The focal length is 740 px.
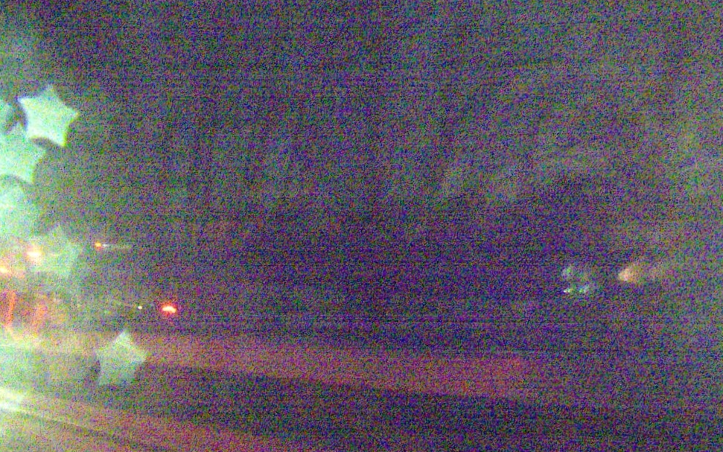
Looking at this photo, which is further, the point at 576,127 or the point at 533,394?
the point at 533,394

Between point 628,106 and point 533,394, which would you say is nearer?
point 628,106

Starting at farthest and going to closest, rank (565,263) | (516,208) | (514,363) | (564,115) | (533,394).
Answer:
1. (514,363)
2. (565,263)
3. (533,394)
4. (516,208)
5. (564,115)

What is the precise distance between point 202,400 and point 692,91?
36.6ft

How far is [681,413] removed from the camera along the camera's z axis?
23.0 m

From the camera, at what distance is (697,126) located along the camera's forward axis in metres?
17.1

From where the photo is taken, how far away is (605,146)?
14.7 m

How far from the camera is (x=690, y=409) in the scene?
24.6 meters

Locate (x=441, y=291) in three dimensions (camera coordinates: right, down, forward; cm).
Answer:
(221, 184, 2168)

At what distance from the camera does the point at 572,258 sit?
2910 centimetres

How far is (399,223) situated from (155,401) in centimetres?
761

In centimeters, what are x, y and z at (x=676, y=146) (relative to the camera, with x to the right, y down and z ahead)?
(603, -146, 1545)

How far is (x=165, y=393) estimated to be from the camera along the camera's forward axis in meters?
16.6

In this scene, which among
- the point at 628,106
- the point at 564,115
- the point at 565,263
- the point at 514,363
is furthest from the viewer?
the point at 514,363

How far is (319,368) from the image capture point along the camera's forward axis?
113 feet

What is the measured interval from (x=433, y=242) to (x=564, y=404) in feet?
30.0

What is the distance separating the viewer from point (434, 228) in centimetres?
1823

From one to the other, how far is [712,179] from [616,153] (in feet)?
7.17

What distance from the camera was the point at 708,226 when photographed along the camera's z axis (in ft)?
50.5

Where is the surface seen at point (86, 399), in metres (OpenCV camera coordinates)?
(-5.05, 3.08, 12.94)

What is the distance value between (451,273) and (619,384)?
1413cm

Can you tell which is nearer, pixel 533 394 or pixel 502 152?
pixel 502 152

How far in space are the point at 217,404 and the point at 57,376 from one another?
5564 millimetres
